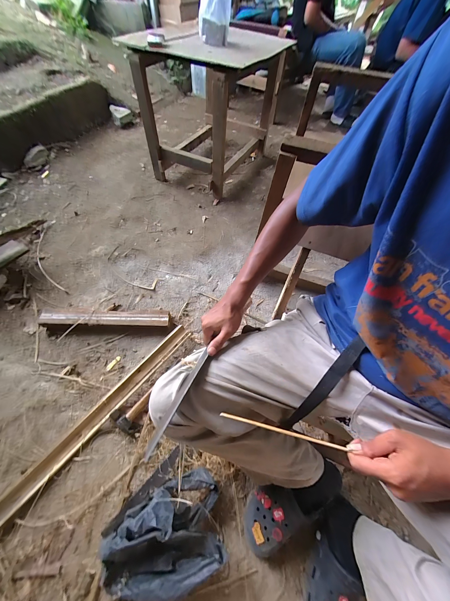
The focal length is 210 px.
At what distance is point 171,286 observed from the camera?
0.878m

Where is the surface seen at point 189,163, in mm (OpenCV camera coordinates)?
(-198, -761, 1143)

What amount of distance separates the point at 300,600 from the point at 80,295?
3.461 ft

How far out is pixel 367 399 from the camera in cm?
33.4

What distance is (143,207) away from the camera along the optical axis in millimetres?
1147

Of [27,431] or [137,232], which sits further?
[137,232]

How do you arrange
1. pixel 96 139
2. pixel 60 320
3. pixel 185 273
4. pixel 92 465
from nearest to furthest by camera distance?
pixel 92 465 → pixel 60 320 → pixel 185 273 → pixel 96 139

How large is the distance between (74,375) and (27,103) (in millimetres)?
1711

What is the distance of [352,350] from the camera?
0.345 m

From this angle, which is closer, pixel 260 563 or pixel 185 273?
pixel 260 563

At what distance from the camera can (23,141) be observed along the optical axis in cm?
128.1

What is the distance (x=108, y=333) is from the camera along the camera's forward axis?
714mm

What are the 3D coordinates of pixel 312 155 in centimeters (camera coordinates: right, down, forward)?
(19.3, -31.9, 45.0)

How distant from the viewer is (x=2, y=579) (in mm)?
421

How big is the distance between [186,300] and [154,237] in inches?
16.35

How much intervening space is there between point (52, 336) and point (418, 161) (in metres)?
0.977

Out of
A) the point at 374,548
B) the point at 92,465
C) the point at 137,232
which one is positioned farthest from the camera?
the point at 137,232

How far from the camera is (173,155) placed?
112.0cm

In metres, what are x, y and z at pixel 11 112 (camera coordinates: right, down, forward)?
(-1.225, -1.072, 1.174)

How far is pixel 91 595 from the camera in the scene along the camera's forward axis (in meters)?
0.415

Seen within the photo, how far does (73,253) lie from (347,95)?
7.714 feet

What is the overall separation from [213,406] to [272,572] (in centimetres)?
43.9
